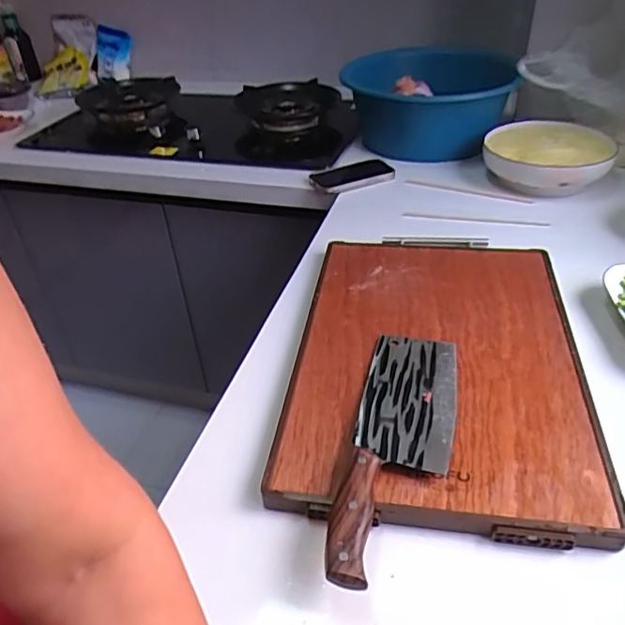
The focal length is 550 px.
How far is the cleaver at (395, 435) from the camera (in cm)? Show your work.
Edges: (429, 340), (361, 590)
Physical span ≈ 23.3 cm
Span in pixels = √((429 − 361)² + (590 − 340)²) = 259 px
Distance from the camera = focal length × physical span ÷ span in pixels = 550 × 23.3 ÷ 259 = 49.5 cm
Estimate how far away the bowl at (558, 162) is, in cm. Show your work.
Edges: (482, 158), (616, 158)
Physical span ≈ 22.5 cm
Span in pixels = 616 − 482 = 134 px
Distance from the camera = focal length × physical span ÷ span in pixels = 550 × 22.5 ÷ 134 = 92.4 cm
